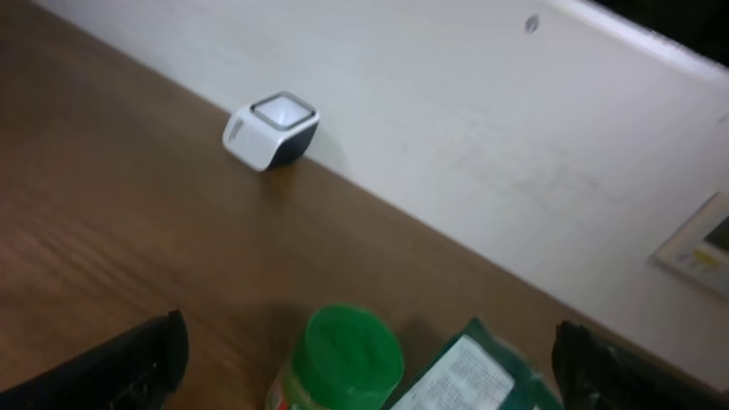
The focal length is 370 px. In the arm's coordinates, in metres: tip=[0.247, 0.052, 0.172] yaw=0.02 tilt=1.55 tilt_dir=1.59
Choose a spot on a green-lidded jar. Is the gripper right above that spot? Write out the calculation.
Green-lidded jar: at (340, 375)
Spot straight below the gripper: below the picture
Error right in the picture ≈ 0.030 m
Error up in the picture ≈ 0.069 m
Picture right, in the arm's axes = (cos(yaw), sin(yaw)) = (cos(0.02), sin(0.02)) = (1.000, 0.020)
Picture up, in the arm's axes = (-sin(yaw), cos(yaw)) = (-0.020, 1.000)
Move = error right * picture right + error up * picture up = 0.030 * (1.000, 0.020) + 0.069 * (-0.020, 1.000) = (0.029, 0.070) m
Goal = tip + move = (0.247, 0.052) + (0.029, 0.070) = (0.276, 0.122) m
Distance to move = sqrt(0.029^2 + 0.070^2) = 0.076 m
Lined up (within 0.02 m)? 0.076 >= 0.02, so no
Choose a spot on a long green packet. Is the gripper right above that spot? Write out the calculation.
Long green packet: at (480, 377)
Spot straight below the gripper: below the picture
Error right in the picture ≈ 0.151 m
Error up in the picture ≈ 0.124 m
Picture right, in the arm's axes = (cos(yaw), sin(yaw)) = (cos(0.02), sin(0.02)) = (1.000, 0.020)
Picture up, in the arm's axes = (-sin(yaw), cos(yaw)) = (-0.020, 1.000)
Move = error right * picture right + error up * picture up = 0.151 * (1.000, 0.020) + 0.124 * (-0.020, 1.000) = (0.149, 0.127) m
Goal = tip + move = (0.247, 0.052) + (0.149, 0.127) = (0.396, 0.179) m
Distance to move = sqrt(0.149^2 + 0.127^2) = 0.196 m
Lined up (within 0.02 m)? 0.196 >= 0.02, so no
